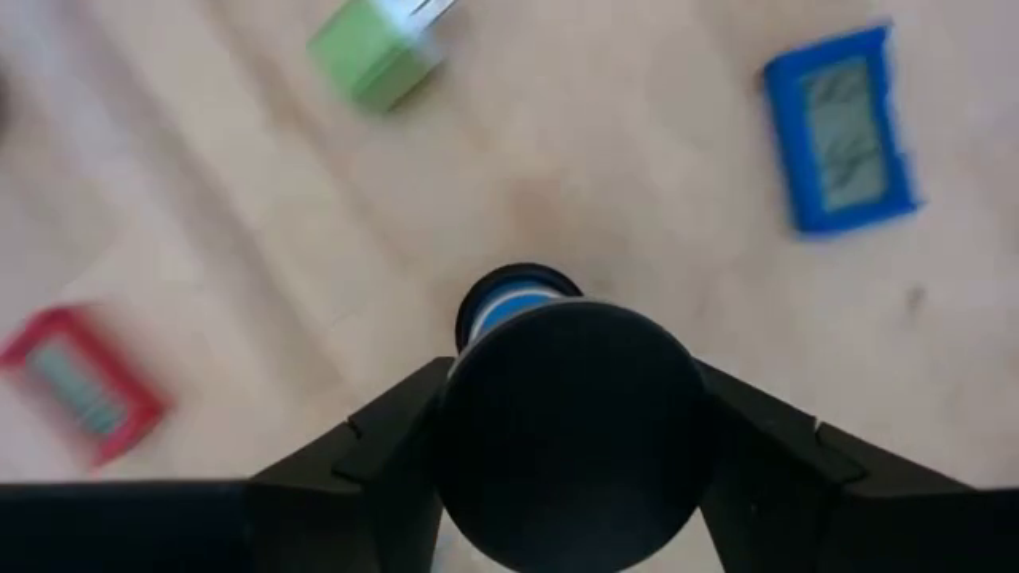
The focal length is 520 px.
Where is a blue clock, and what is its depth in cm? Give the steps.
Location: (847, 175)
Endpoints: (824, 41), (860, 225)
Size in the image = √((860 - 824)² + (225 - 41)²) = 187 px
True size ≈ 6.1 cm
Distance from the camera = focal length · true size / size in the image = 520 · 6.1 / 187 = 17.0 cm
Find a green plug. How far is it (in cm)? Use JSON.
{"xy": [373, 50], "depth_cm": 16.7}
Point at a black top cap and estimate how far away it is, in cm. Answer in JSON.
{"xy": [570, 460], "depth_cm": 8.4}
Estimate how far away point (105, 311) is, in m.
0.22
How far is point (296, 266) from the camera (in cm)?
21.2
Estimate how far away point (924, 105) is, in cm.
17.9
